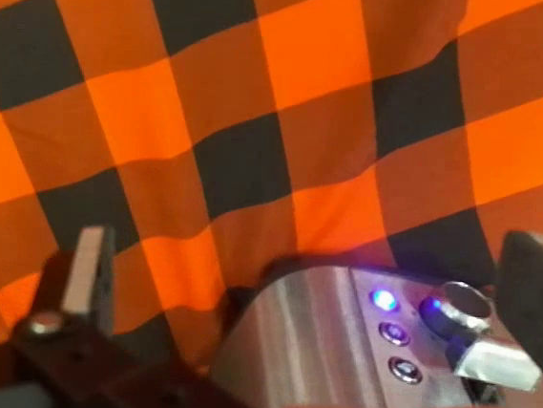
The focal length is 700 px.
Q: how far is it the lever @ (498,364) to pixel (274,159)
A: Estimated: 11.5 centimeters.
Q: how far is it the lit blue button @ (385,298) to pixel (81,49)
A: Estimated: 15.9 centimeters.
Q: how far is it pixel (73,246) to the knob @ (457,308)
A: Estimated: 16.5 centimeters.
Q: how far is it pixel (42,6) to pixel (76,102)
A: Estimated: 4.1 centimeters.
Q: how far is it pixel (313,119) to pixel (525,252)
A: Estimated: 14.7 centimeters.
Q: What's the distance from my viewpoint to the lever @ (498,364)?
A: It's roughly 26.0 centimeters from the lens.
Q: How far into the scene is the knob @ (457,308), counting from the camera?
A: 28.2 centimeters.
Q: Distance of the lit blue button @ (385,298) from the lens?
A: It's 29.4 centimeters away.
